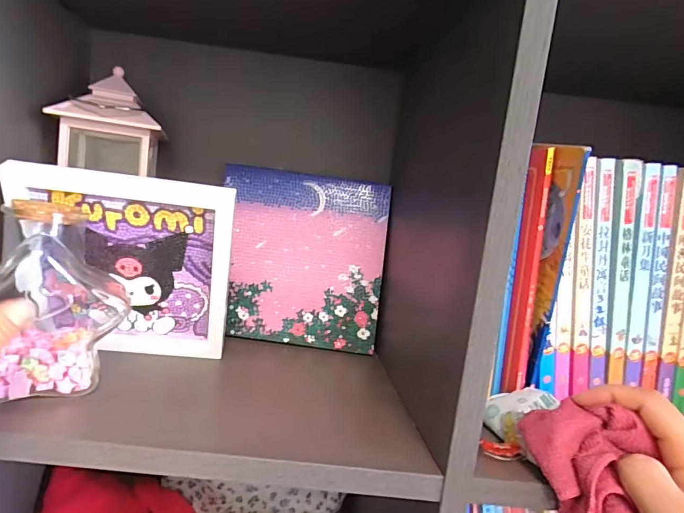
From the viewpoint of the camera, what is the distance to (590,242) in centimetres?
38.9

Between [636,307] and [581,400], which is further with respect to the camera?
[636,307]

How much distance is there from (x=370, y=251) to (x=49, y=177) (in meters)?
0.323

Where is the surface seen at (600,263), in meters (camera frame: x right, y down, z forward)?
(0.227, 0.006, 0.395)

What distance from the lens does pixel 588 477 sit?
10.40 inches

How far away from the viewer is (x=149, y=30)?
45.6 cm

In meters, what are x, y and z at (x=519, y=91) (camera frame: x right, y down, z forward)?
(0.099, -0.094, 0.247)

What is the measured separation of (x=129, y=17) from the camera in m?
0.443

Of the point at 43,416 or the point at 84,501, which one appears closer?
the point at 43,416

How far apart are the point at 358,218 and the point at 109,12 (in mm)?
353

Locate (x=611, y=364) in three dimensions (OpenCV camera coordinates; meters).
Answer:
(0.243, 0.098, 0.406)

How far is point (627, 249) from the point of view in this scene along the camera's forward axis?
397mm

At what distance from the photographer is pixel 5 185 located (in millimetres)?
293

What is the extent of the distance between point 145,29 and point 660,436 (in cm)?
57.9

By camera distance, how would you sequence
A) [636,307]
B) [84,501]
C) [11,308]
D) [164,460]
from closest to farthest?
1. [11,308]
2. [164,460]
3. [636,307]
4. [84,501]

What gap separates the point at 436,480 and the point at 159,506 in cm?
39.7

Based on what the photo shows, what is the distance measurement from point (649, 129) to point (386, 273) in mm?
392

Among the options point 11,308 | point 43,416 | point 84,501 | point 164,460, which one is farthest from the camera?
point 84,501

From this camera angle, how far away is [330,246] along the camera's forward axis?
1.605 feet

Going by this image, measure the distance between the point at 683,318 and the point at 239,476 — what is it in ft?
1.347

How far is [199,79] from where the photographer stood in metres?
0.486

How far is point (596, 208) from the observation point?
1.273 ft

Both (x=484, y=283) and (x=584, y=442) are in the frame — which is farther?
(x=584, y=442)
